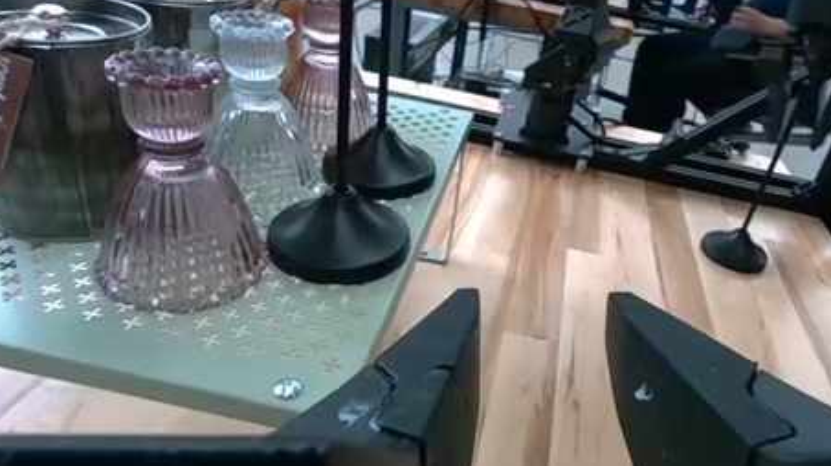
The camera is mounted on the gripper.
To be level with the metal tin at [72, 153], the gripper must still advance 14.5 cm.
To grasp the metal tin at [72, 153], the jaws have to slide left.
